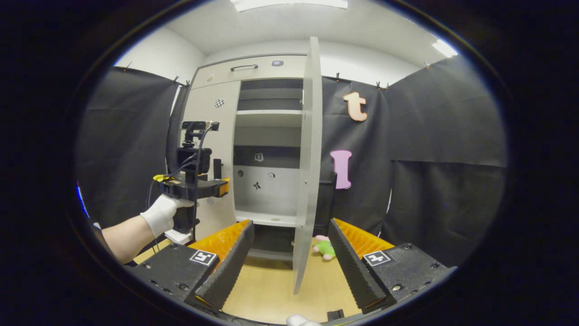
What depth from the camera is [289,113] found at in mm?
127

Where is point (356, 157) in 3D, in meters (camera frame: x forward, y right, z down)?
(0.268, 0.132, -0.020)

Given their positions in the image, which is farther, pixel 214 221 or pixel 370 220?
pixel 370 220

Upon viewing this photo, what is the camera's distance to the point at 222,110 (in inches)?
4.68

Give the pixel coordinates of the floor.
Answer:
[276, 290]

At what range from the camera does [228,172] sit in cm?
12.5

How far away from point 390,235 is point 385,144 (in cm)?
23.7

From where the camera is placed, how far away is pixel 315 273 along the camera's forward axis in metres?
0.146

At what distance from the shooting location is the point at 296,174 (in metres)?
0.220

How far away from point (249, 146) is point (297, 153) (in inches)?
2.99

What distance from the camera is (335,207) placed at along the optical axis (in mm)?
280

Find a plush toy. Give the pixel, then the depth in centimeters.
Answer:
(323, 246), 17.9 centimeters

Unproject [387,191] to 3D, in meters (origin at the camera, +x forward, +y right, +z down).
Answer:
(0.265, 0.215, 0.063)

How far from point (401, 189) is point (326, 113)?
238 mm

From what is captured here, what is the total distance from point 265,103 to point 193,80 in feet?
0.410

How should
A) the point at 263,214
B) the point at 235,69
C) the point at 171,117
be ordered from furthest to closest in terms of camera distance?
1. the point at 171,117
2. the point at 263,214
3. the point at 235,69

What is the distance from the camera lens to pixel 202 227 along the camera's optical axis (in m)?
0.134

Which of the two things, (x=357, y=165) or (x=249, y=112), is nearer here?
(x=249, y=112)

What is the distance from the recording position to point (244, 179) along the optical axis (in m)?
0.220
